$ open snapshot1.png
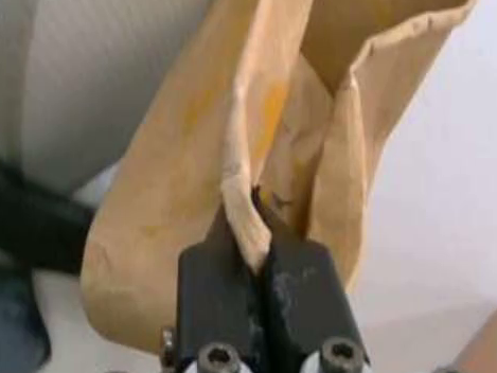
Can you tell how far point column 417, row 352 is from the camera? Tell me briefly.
Point column 417, row 352 sits 626 mm from the camera.
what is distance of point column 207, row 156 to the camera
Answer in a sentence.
The distance from the camera to point column 207, row 156 comes out to 141 mm.
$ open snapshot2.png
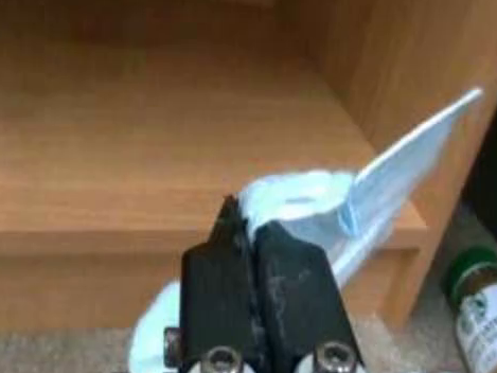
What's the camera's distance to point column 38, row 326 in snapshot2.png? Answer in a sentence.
The distance between the lens and point column 38, row 326 in snapshot2.png is 271 mm.
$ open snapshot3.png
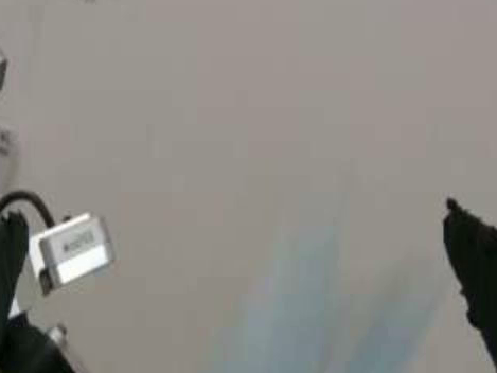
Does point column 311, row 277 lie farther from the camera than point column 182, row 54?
No
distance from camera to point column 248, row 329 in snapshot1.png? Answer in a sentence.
From where the picture was taken, point column 248, row 329 in snapshot1.png is about 102 mm away.
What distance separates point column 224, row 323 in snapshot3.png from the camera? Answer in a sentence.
In camera coordinates, point column 224, row 323 in snapshot3.png has a depth of 667 mm.
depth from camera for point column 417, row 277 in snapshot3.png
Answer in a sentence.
The estimated depth of point column 417, row 277 in snapshot3.png from the camera is 545 mm.
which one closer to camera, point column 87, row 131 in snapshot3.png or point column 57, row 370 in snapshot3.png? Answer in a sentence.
Weighing point column 87, row 131 in snapshot3.png against point column 57, row 370 in snapshot3.png for camera distance, the nearer is point column 57, row 370 in snapshot3.png.
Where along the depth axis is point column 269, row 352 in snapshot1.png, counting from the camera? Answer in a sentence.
Measured from the camera, point column 269, row 352 in snapshot1.png is 104 mm away.
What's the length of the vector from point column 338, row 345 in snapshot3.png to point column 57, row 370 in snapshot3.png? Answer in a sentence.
The estimated distance from point column 57, row 370 in snapshot3.png to point column 338, row 345 in snapshot3.png is 395 mm.
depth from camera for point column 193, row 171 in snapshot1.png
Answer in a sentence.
The camera sees point column 193, row 171 in snapshot1.png at a depth of 141 mm.
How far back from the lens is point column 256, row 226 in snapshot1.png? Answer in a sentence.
The z-distance from the camera to point column 256, row 226 in snapshot1.png is 119 mm.
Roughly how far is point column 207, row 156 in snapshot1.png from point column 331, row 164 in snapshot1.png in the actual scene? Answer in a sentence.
The estimated distance from point column 331, row 164 in snapshot1.png to point column 207, row 156 in snapshot1.png is 38 mm.
